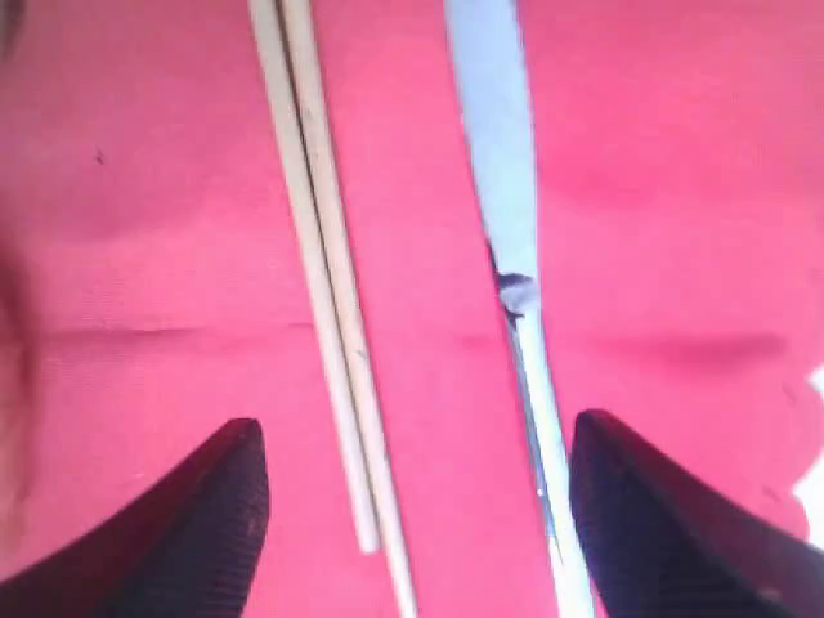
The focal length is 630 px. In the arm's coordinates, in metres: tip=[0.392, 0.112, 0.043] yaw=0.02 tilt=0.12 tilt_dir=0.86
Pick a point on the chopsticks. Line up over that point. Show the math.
Chopsticks: at (316, 243)
Spot straight below the gripper: (395, 348)
Error right in the image ≈ -0.022 m
Error up in the image ≈ 0.030 m
Image right, in the arm's axes = (cos(yaw), sin(yaw)) = (cos(0.02), sin(0.02)) = (1.000, 0.020)
Image up, in the arm's axes = (-sin(yaw), cos(yaw)) = (-0.020, 1.000)
Move = error right · image right + error up · image up = -0.022 · (1.000, 0.020) + 0.030 · (-0.020, 1.000) = (-0.023, 0.030) m
New position = tip + move = (0.392, 0.112) + (-0.023, 0.030) = (0.369, 0.142) m
Length of the move = √((-0.023)² + 0.030²) = 0.038 m
Lined up before the move (within 0.02 m)? 0.038 ≥ 0.02, so no
